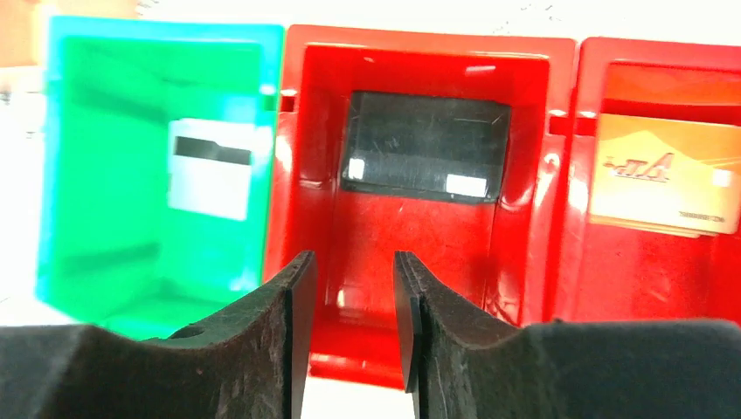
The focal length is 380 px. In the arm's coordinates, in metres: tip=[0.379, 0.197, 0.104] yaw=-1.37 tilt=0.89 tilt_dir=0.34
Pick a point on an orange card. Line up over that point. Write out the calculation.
Orange card: pixel (660, 175)
Going straight down, the gripper lands at: (384, 241)
Offset right in the picture ≈ 0.147 m
Offset up in the picture ≈ 0.037 m
Picture right, in the arm's axes = (cos(yaw), sin(yaw)) = (cos(-1.37), sin(-1.37)) = (0.199, -0.980)
Picture up, in the arm's axes = (-sin(yaw), cos(yaw)) = (0.980, 0.199)
Move = offset right × picture right + offset up × picture up = 0.147 × (0.199, -0.980) + 0.037 × (0.980, 0.199) = (0.066, -0.137) m
New position = tip + move = (0.379, 0.197) + (0.066, -0.137) = (0.445, 0.060) m
Length of the move = √(0.066² + (-0.137)²) = 0.152 m
Already lined up (within 0.02 m)? 0.152 ≥ 0.02, so no
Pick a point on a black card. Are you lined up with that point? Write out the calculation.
Black card: pixel (425, 147)
Going straight down, the gripper lands at: (384, 241)
Offset right in the picture ≈ 0.026 m
Offset up in the picture ≈ 0.056 m
Picture right, in the arm's axes = (cos(yaw), sin(yaw)) = (cos(-1.37), sin(-1.37)) = (0.199, -0.980)
Picture up, in the arm's axes = (-sin(yaw), cos(yaw)) = (0.980, 0.199)
Move = offset right × picture right + offset up × picture up = 0.026 × (0.199, -0.980) + 0.056 × (0.980, 0.199) = (0.060, -0.014) m
New position = tip + move = (0.379, 0.197) + (0.060, -0.014) = (0.439, 0.183) m
Length of the move = √(0.060² + (-0.014)²) = 0.062 m
Lined up (within 0.02 m)? 0.062 ≥ 0.02, so no
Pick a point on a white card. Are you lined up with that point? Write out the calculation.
White card: pixel (210, 168)
Going straight down, the gripper lands at: (384, 241)
Offset right in the picture ≈ -0.115 m
Offset up in the picture ≈ 0.047 m
Picture right, in the arm's axes = (cos(yaw), sin(yaw)) = (cos(-1.37), sin(-1.37)) = (0.199, -0.980)
Picture up, in the arm's axes = (-sin(yaw), cos(yaw)) = (0.980, 0.199)
Move = offset right × picture right + offset up × picture up = -0.115 × (0.199, -0.980) + 0.047 × (0.980, 0.199) = (0.023, 0.122) m
New position = tip + move = (0.379, 0.197) + (0.023, 0.122) = (0.402, 0.319) m
Length of the move = √(0.023² + 0.122²) = 0.124 m
Lined up (within 0.02 m)? 0.124 ≥ 0.02, so no
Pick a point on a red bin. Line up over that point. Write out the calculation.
Red bin: pixel (301, 105)
Going straight down, the gripper lands at: (384, 241)
Offset right in the picture ≈ -0.026 m
Offset up in the picture ≈ 0.066 m
Picture right, in the arm's axes = (cos(yaw), sin(yaw)) = (cos(-1.37), sin(-1.37)) = (0.199, -0.980)
Picture up, in the arm's axes = (-sin(yaw), cos(yaw)) = (0.980, 0.199)
Move = offset right × picture right + offset up × picture up = -0.026 × (0.199, -0.980) + 0.066 × (0.980, 0.199) = (0.060, 0.039) m
New position = tip + move = (0.379, 0.197) + (0.060, 0.039) = (0.439, 0.236) m
Length of the move = √(0.060² + 0.039²) = 0.072 m
Already lined up (within 0.02 m)? 0.072 ≥ 0.02, so no
